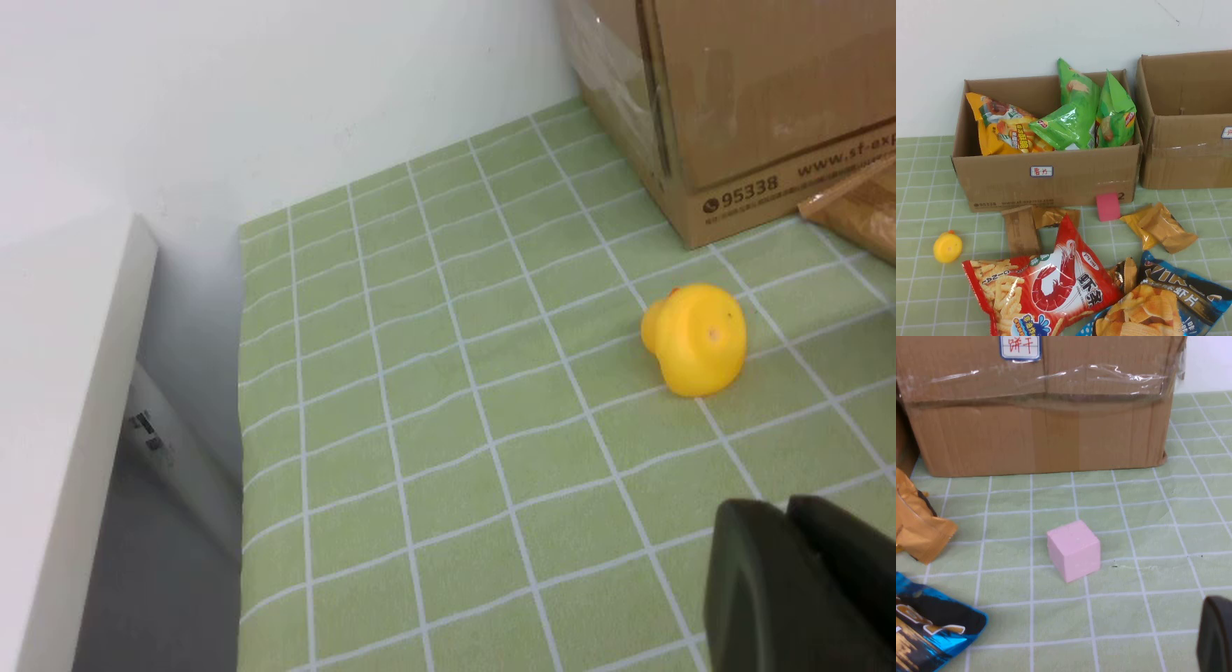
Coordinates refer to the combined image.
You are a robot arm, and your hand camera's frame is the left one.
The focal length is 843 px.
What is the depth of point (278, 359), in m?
0.493
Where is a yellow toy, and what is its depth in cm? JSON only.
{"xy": [696, 341], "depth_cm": 36.5}
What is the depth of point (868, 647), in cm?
7.4
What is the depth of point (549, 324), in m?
0.442
